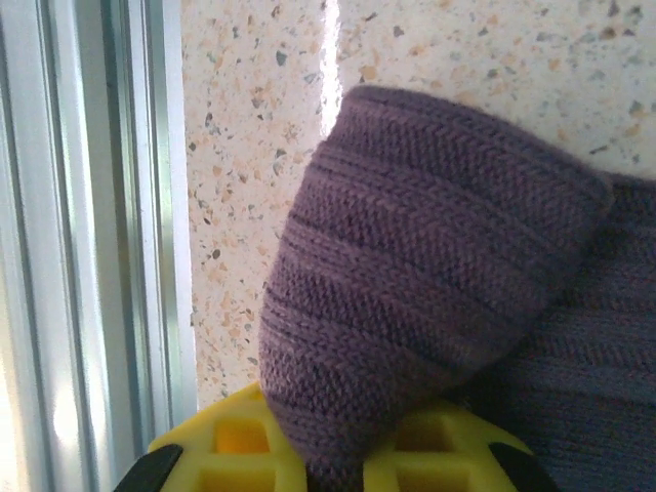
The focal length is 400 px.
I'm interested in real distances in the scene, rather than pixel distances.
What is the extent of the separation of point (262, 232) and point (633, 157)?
87 millimetres

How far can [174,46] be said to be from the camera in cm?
12.4

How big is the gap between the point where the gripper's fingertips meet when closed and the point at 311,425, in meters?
0.038

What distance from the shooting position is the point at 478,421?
0.068 metres

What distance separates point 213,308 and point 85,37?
103mm

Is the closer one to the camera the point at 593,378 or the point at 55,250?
the point at 593,378

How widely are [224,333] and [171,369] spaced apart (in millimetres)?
43

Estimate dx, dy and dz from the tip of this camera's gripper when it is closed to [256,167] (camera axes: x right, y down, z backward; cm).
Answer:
(-2.2, -5.8, -1.9)

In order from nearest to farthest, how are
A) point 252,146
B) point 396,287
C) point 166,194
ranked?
1. point 396,287
2. point 252,146
3. point 166,194

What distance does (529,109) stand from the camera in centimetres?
8.3

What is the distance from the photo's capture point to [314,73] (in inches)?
3.98

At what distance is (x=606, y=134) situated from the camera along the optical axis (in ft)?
0.256

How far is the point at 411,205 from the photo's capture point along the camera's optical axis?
0.058 m

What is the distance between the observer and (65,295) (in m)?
0.157

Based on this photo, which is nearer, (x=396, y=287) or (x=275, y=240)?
(x=396, y=287)

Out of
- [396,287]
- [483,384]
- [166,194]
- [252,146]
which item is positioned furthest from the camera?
[166,194]

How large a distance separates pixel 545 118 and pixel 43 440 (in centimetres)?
22.7

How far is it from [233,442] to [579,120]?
0.291 feet

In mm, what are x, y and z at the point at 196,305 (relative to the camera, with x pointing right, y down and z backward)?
(-43, 18, -129)

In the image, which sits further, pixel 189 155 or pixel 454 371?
pixel 189 155

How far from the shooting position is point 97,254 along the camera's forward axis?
0.148m

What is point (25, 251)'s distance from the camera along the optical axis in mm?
165

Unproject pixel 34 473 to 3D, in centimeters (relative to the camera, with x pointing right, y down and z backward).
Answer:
(-13.6, 10.3, -18.4)

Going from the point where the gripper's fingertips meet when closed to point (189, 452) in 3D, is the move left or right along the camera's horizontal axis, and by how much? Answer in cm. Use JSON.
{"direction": "left", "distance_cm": 2.3}

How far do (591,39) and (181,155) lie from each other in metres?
0.113

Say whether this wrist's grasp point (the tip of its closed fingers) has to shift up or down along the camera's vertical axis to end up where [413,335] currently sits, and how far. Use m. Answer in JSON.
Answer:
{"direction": "up", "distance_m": 0.022}

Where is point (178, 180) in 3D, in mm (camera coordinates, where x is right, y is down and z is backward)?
(-51, -23, -134)
